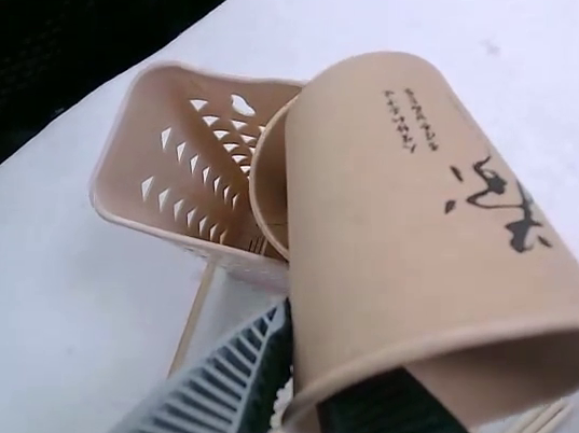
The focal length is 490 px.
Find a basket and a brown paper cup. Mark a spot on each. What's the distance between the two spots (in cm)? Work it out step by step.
Basket: pixel (171, 171), depth ≈ 25.5 cm
Brown paper cup: pixel (430, 267), depth ≈ 9.3 cm
Difference across the image ≈ 10.5 cm
Depth difference = 25.5 − 9.3 = 16.2 cm
Total distance = √(difference across the image² + depth difference²) = √(10.5² + 16.2²) = 19.3 cm
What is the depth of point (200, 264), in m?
0.353
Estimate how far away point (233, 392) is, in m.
0.096
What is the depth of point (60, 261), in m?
0.371
